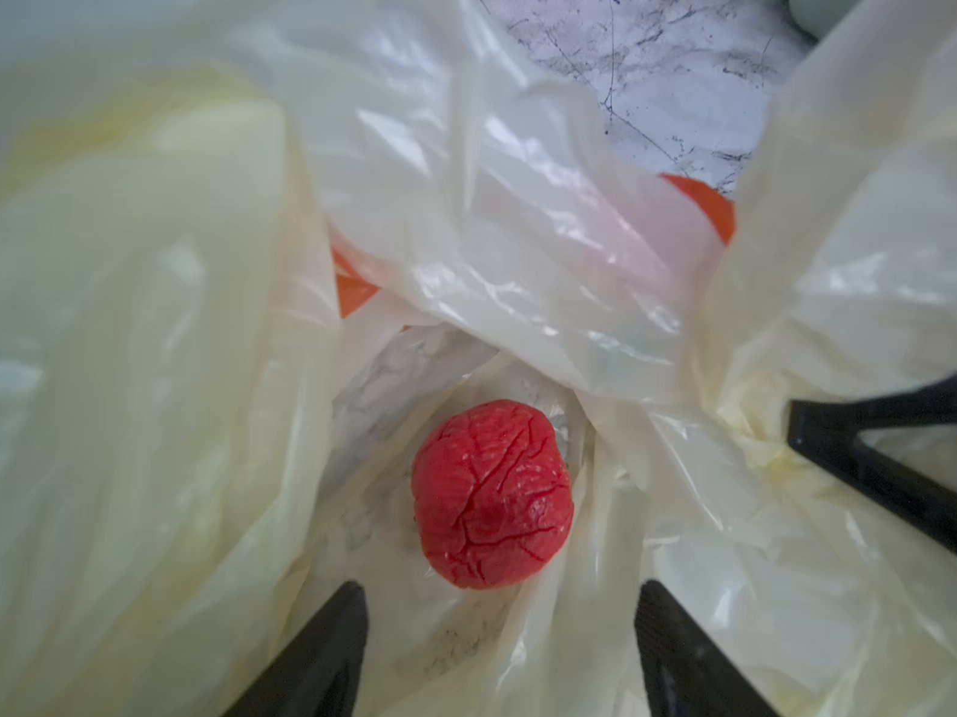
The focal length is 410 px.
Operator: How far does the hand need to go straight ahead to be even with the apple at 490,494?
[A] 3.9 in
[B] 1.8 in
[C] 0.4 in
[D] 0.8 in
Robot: B
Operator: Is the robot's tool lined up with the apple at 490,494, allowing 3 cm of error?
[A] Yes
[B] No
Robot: A
